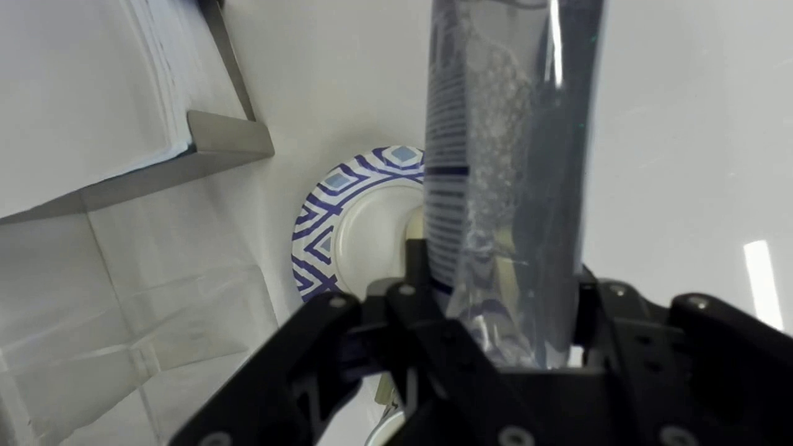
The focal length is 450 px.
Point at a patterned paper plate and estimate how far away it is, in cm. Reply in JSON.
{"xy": [362, 202], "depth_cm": 34.6}
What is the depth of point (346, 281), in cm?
35.6
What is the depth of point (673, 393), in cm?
7.9
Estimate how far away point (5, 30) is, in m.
0.22
